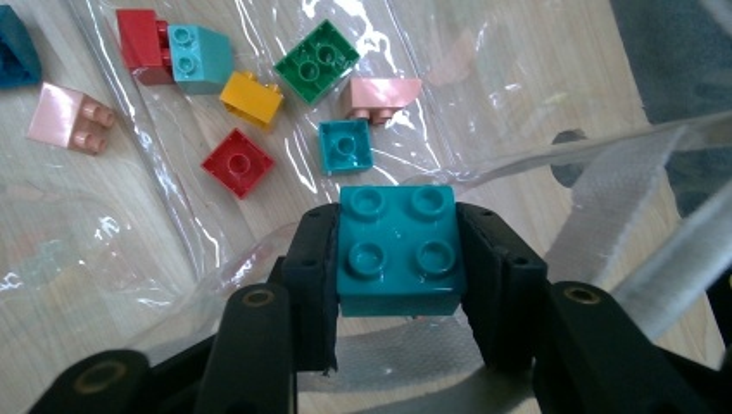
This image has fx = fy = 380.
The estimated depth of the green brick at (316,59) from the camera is 236 mm.
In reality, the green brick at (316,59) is 46 mm wide.
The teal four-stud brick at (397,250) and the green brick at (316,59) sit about 178 mm from each other.
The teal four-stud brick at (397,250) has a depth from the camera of 97 mm.
